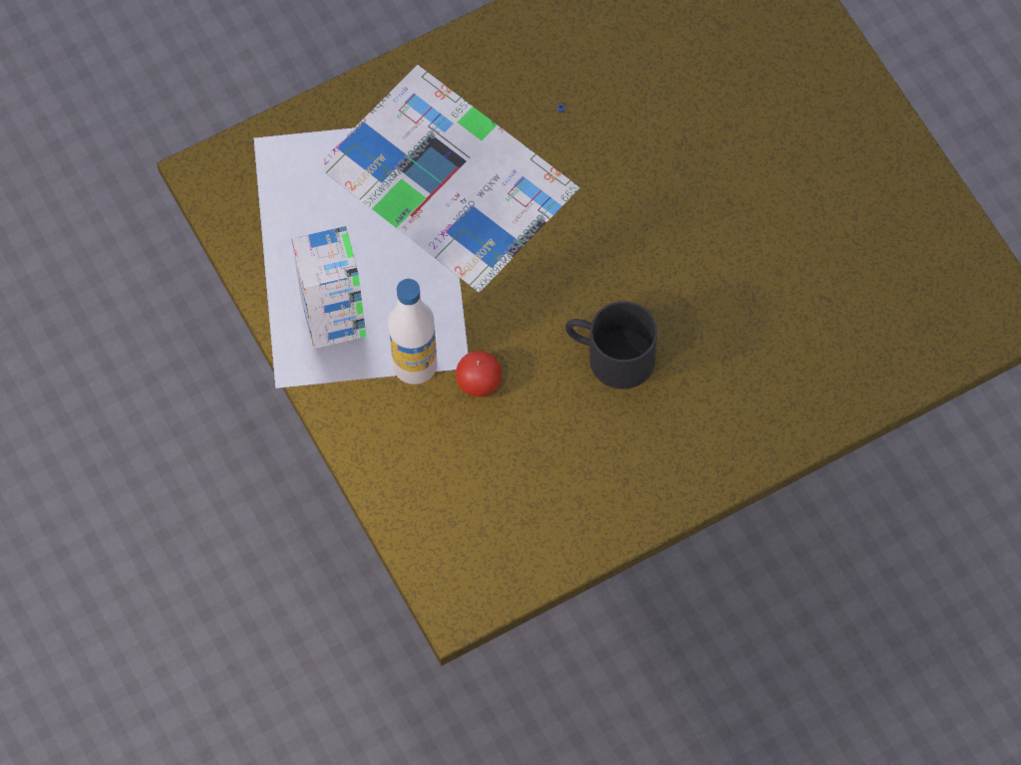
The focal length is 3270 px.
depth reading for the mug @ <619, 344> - 14 feet
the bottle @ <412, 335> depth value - 14 feet
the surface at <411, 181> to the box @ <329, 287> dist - 1 foot
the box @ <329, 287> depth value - 14 feet
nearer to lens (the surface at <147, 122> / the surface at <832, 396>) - The surface at <832, 396>
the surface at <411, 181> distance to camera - 15 feet
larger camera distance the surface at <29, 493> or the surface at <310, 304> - The surface at <29, 493>
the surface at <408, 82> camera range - 15 feet
